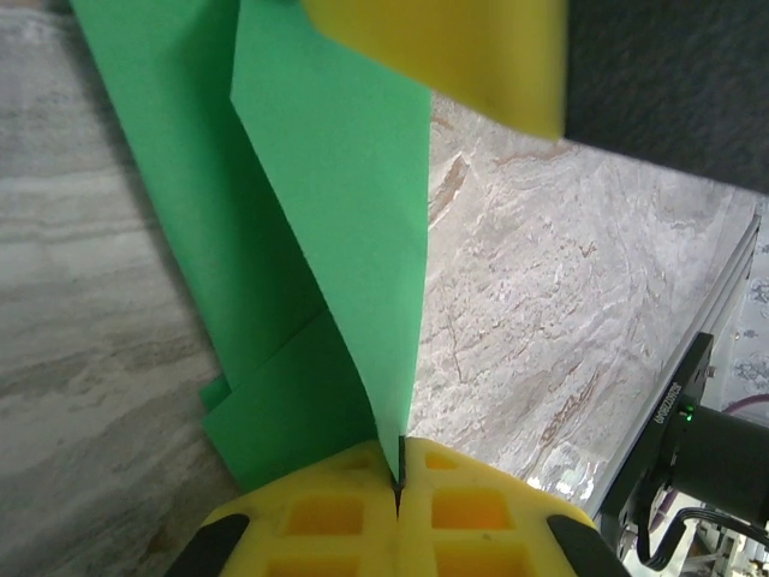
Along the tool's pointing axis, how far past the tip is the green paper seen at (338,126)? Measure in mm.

6 mm.

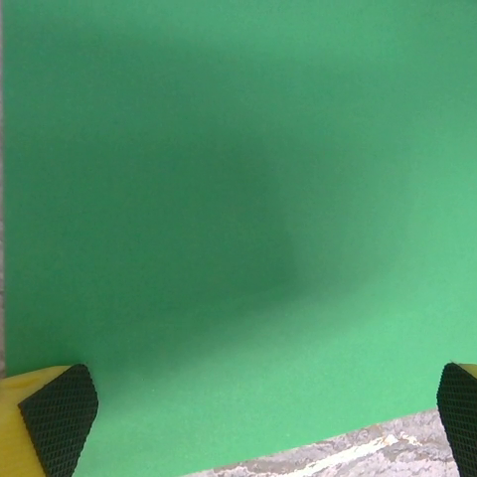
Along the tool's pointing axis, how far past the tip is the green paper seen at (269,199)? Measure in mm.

33 mm.

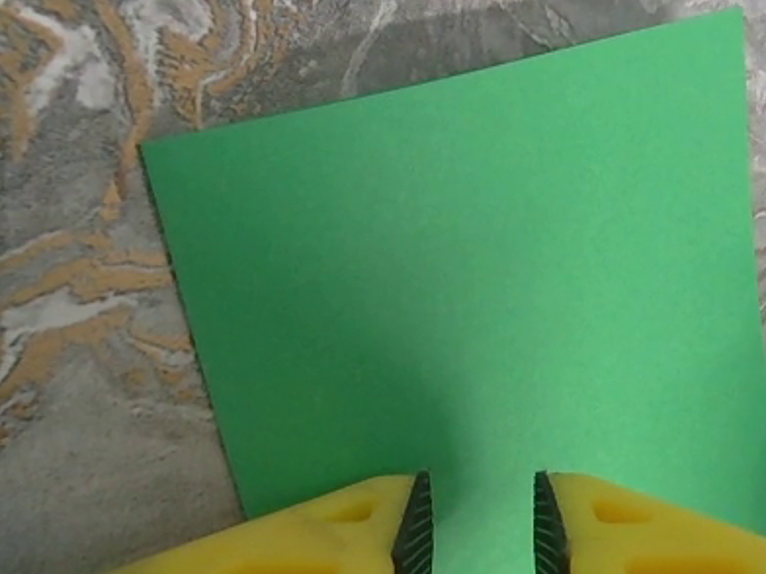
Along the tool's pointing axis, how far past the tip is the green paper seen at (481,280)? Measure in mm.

20 mm.

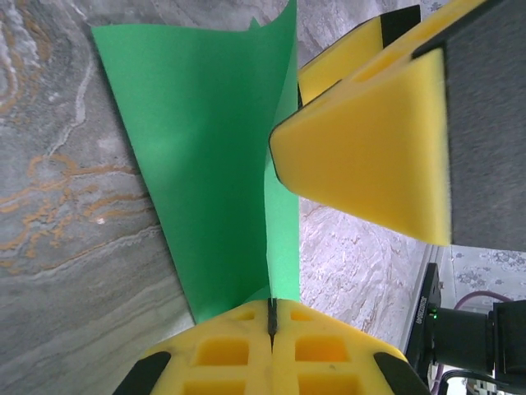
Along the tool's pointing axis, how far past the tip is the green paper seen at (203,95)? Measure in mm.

37 mm.

